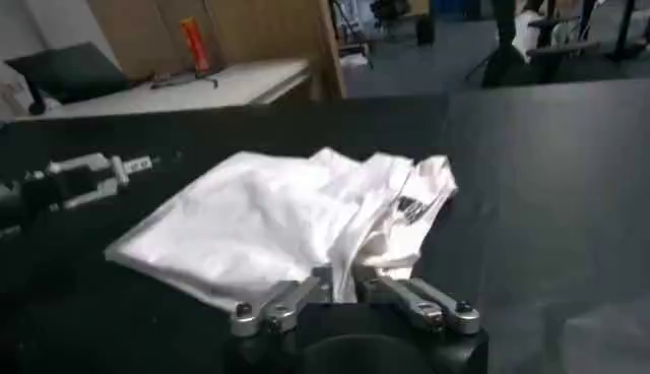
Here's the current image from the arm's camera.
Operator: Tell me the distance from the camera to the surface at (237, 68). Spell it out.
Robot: one hundred forty-three centimetres
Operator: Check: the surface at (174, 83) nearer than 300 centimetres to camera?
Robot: yep
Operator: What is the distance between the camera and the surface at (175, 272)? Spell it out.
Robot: thirty-one centimetres
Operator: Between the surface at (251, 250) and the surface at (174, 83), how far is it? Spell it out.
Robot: one hundred twenty-nine centimetres
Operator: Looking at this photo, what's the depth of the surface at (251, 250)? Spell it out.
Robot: thirty-one centimetres
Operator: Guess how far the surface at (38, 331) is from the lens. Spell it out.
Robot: twenty-nine centimetres
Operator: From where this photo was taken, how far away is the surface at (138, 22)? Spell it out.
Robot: one hundred eighty-nine centimetres
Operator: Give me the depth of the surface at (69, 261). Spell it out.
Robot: thirty-eight centimetres
